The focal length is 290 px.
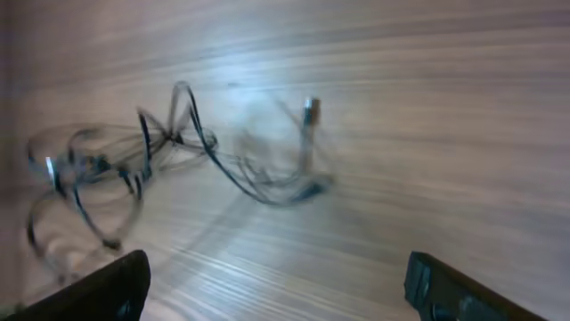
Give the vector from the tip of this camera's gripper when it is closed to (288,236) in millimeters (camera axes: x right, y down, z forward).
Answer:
(8, 60, 261)

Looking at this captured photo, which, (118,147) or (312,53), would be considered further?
(118,147)

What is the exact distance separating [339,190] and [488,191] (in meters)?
0.139

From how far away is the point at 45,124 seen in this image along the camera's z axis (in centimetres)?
58.7

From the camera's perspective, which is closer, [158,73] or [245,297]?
[245,297]

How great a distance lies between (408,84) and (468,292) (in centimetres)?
25.4

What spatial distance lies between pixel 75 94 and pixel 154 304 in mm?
406

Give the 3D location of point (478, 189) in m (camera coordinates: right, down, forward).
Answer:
(0.181, 0.027, 0.264)

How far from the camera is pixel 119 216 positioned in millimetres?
502

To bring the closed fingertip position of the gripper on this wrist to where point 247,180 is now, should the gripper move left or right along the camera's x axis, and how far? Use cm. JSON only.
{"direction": "left", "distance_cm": 4.5}

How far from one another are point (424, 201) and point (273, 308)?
233 millimetres

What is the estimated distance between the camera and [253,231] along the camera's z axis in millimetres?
379

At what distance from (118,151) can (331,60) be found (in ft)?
1.276

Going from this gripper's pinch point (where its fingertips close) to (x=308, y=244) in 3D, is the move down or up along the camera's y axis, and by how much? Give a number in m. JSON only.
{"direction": "down", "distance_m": 0.066}

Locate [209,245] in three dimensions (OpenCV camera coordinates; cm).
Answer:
(-10.4, 12.3, 41.4)

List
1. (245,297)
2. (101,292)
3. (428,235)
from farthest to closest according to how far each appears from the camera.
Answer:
(245,297) > (428,235) > (101,292)

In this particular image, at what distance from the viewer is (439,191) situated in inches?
10.95

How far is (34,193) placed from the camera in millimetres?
633

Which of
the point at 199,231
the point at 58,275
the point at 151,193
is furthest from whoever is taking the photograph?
the point at 58,275

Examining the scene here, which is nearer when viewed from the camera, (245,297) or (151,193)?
(245,297)

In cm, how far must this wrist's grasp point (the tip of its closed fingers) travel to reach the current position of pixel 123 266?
4.7

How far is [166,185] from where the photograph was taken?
0.443 metres

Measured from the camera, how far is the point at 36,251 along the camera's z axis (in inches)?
25.63

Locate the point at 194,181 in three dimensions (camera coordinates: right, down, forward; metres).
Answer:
(-0.126, 0.031, 0.417)

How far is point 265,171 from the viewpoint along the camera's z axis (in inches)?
14.30

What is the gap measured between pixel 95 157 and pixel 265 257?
1.222ft

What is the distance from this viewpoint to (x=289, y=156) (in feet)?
1.140
